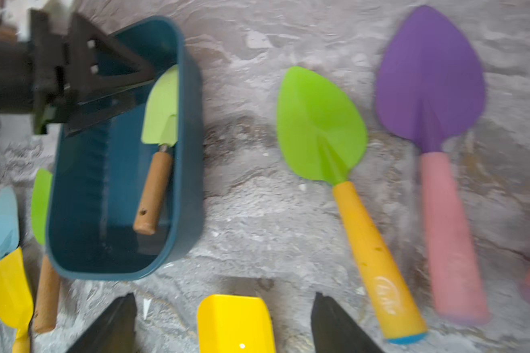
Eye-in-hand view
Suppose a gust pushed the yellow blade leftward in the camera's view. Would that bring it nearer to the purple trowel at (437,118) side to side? no
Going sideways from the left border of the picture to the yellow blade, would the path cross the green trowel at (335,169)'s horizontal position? no
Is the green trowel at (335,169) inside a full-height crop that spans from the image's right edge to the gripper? yes
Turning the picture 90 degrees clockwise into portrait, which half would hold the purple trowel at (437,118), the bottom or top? bottom
